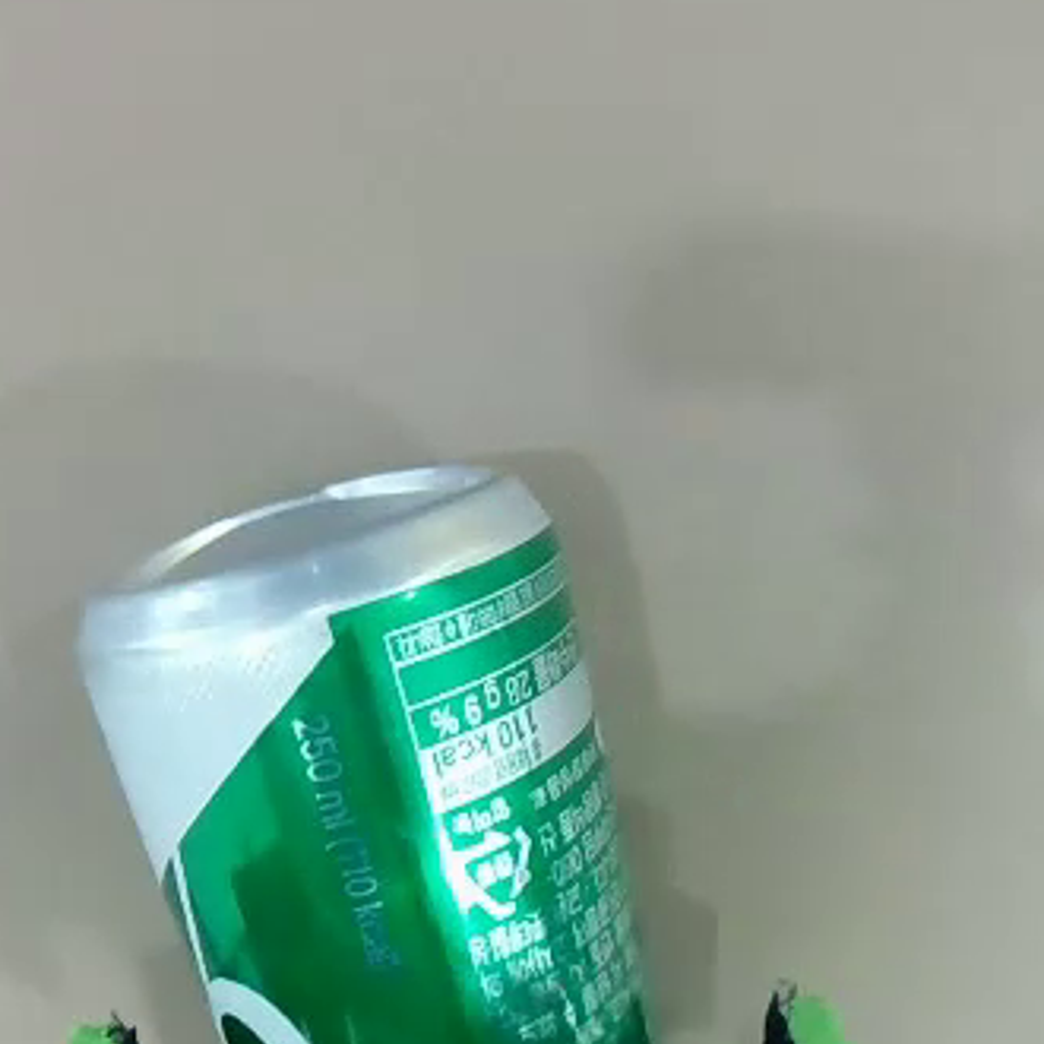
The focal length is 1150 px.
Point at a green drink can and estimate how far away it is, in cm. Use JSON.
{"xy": [340, 684], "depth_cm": 10.2}
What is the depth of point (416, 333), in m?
0.135
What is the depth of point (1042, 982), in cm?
14.9
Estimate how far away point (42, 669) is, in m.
0.155
